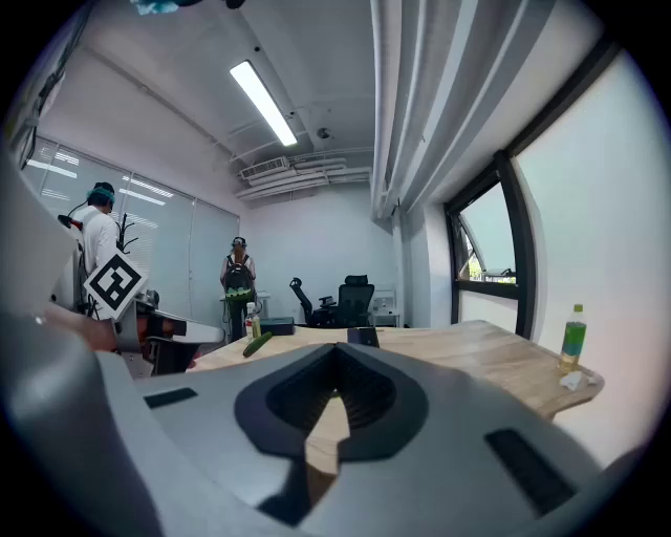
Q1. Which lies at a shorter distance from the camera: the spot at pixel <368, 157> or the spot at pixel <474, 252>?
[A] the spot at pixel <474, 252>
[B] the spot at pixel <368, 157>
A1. [A] the spot at pixel <474, 252>

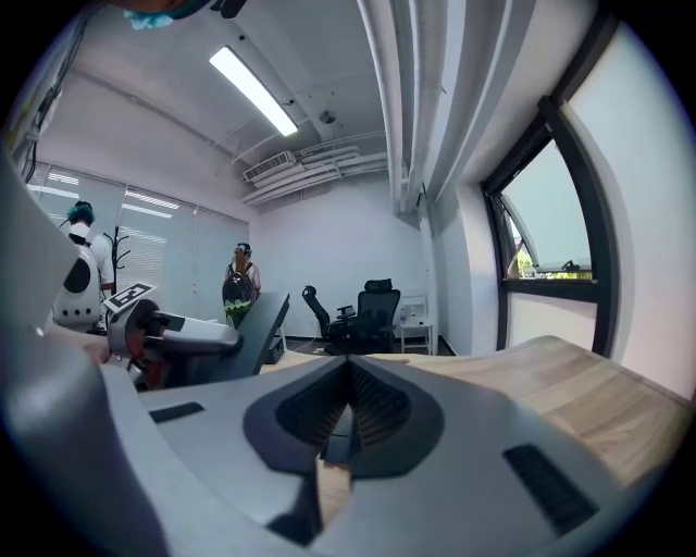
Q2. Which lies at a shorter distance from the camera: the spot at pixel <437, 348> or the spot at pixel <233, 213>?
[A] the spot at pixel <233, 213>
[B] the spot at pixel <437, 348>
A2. [B] the spot at pixel <437, 348>

